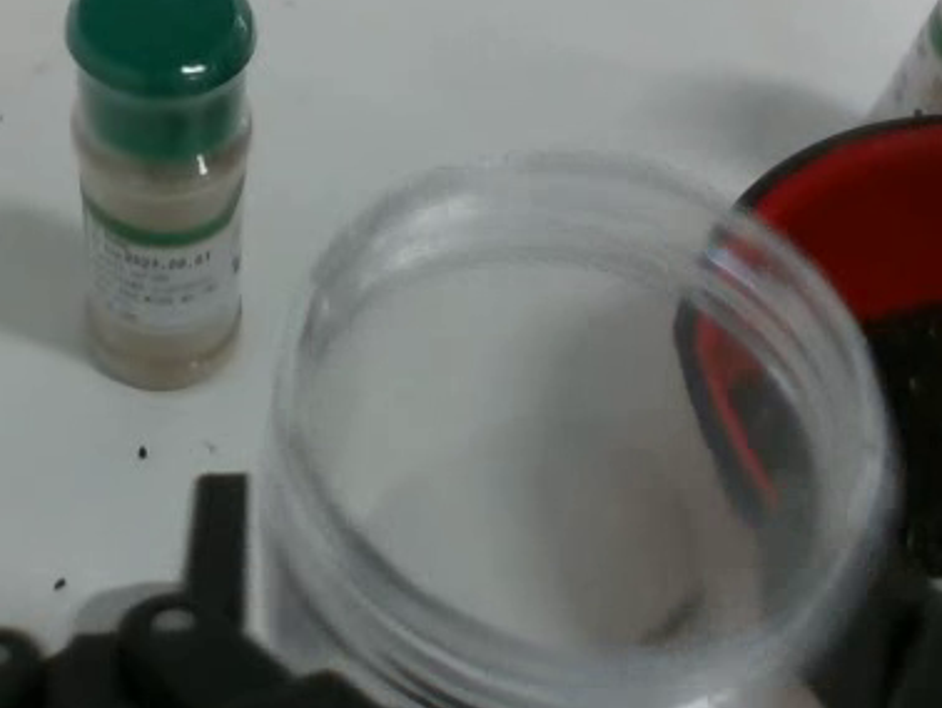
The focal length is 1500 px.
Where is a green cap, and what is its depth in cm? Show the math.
Location: (160, 33)
Edges: (83, 72), (252, 39)
Span in the image = sqrt((252 - 83)^2 + (72 - 39)^2) = 172 px
Physical span ≈ 3.3 cm
Depth = focal length * physical span / span in the image = 1500 * 3.3 / 172 = 28.8 cm
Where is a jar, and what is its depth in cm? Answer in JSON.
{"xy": [509, 532], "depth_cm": 32.9}
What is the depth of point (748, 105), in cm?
42.8
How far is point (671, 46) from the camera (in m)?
0.439
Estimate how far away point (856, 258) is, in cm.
35.8
